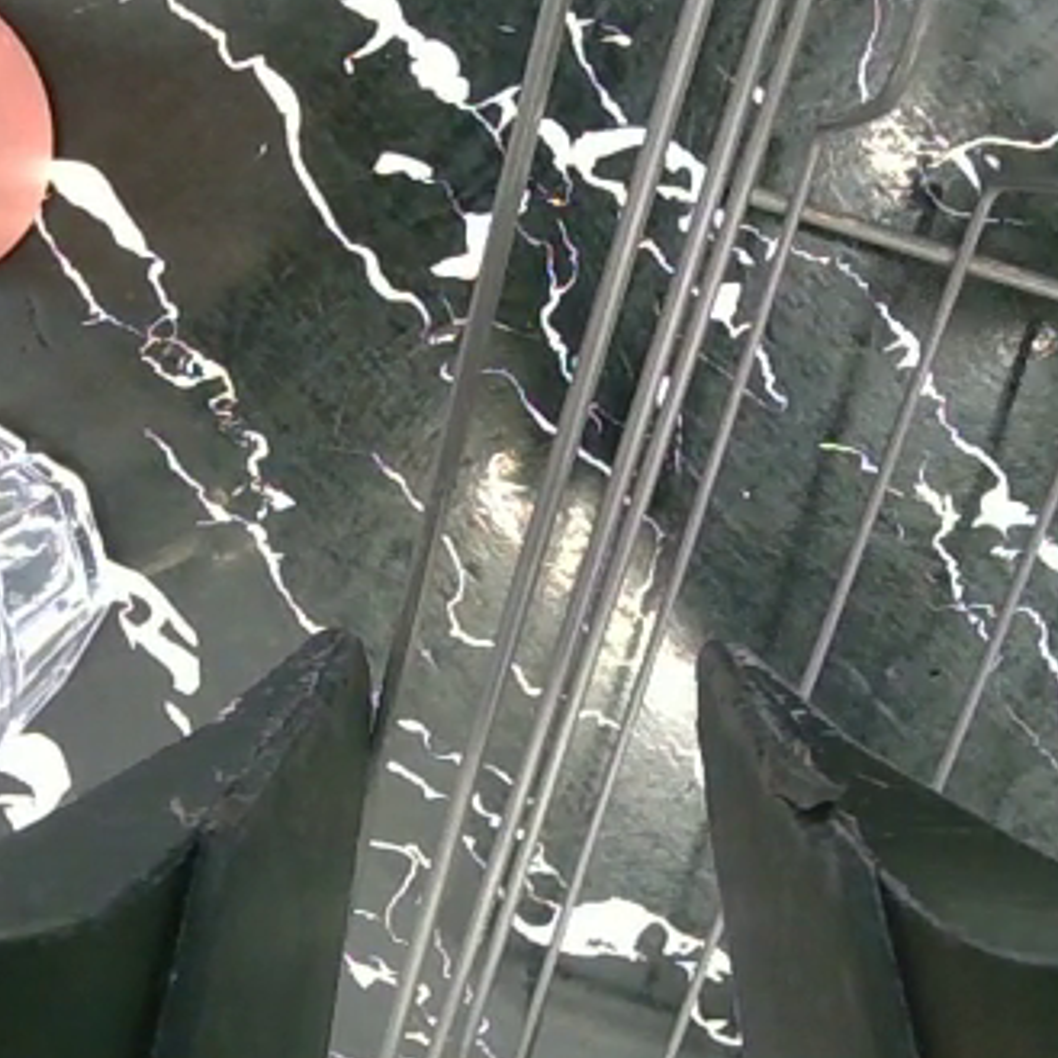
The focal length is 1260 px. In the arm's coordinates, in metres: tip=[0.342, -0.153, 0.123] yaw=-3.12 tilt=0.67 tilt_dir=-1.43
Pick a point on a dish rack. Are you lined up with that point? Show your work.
Dish rack: at (734, 197)
Going straight down, the gripper lands at: (597, 485)
Error right in the image ≈ 0.025 m
Error up in the image ≈ 0.057 m
Image right, in the arm's axes = (cos(yaw), sin(yaw)) = (cos(-3.12), sin(-3.12)) = (-1.000, -0.022)
Image up, in the arm's axes = (-sin(yaw), cos(yaw)) = (0.022, -1.000)
Move = error right · image right + error up · image up = 0.025 · (-1.000, -0.022) + 0.057 · (0.022, -1.000) = (-0.024, -0.058) m
New position = tip + move = (0.342, -0.153) + (-0.024, -0.058) = (0.318, -0.211) m
Length of the move = √((-0.024)² + (-0.058)²) = 0.063 m
Lined up (within 0.02 m)? 0.063 ≥ 0.02, so no
